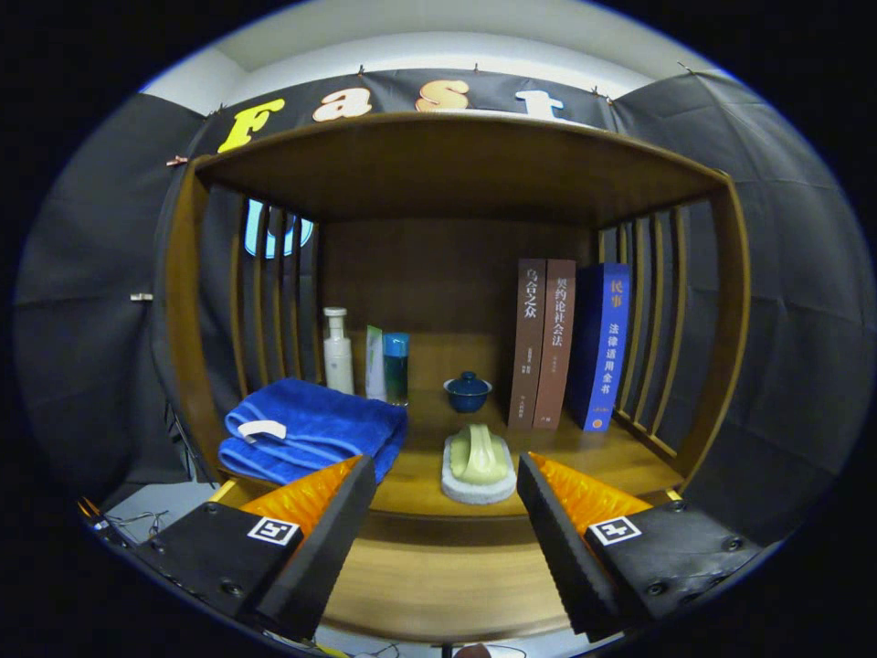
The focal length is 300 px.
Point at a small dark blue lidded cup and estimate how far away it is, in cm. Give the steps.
Position in the image: (468, 390)
Edge pixels: (448, 403), (488, 382)
Apparent size = √((488 − 448)² + (403 − 382)²) = 45 px
Actual size ≈ 7.2 cm
Depth = focal length × actual size ÷ apparent size = 300 × 7.2 ÷ 45 = 48.0 cm
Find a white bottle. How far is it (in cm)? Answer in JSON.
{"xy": [338, 352], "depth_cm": 43.6}
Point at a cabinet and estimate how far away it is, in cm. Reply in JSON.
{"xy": [451, 164], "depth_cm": 26.1}
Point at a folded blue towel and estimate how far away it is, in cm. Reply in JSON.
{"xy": [311, 429], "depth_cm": 27.0}
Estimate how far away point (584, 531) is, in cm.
6.9
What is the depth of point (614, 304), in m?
0.35
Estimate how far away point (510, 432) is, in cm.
39.7
